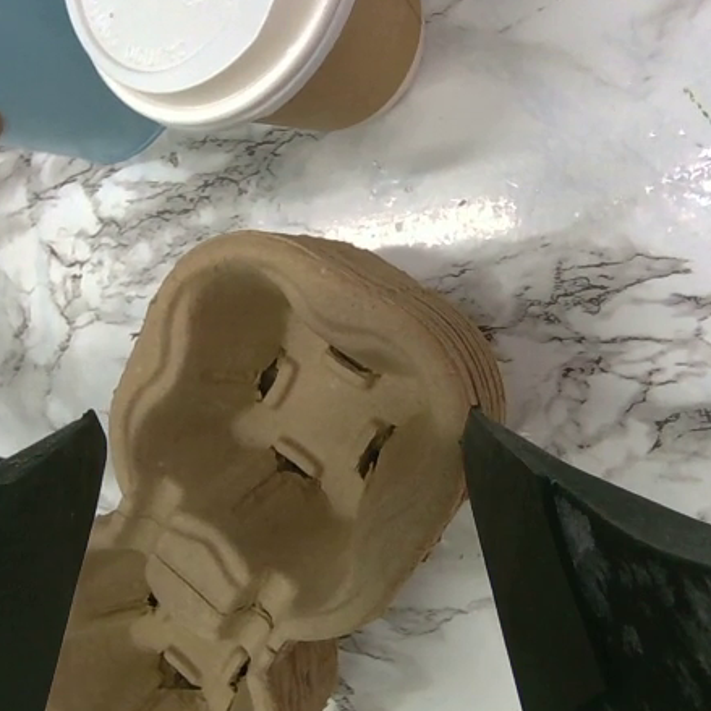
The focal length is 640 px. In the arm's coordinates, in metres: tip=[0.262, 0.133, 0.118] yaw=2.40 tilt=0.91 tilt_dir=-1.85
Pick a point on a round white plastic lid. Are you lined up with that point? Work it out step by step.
Round white plastic lid: at (164, 21)
Where the gripper would land if lowered straight down: (387, 393)
Offset right in the picture ≈ -0.034 m
Offset up in the picture ≈ 0.101 m
Picture right, in the arm's axes = (cos(yaw), sin(yaw)) = (cos(2.40), sin(2.40)) = (-0.737, 0.675)
Picture up, in the arm's axes = (-sin(yaw), cos(yaw)) = (-0.675, -0.737)
Move = offset right × picture right + offset up × picture up = -0.034 × (-0.737, 0.675) + 0.101 × (-0.675, -0.737) = (-0.043, -0.097) m
Goal = tip + move = (0.262, 0.133) + (-0.043, -0.097) = (0.219, 0.036) m
Length of the move = √((-0.043)² + (-0.097)²) = 0.106 m
Lined up (within 0.02 m)? 0.106 ≥ 0.02, so no
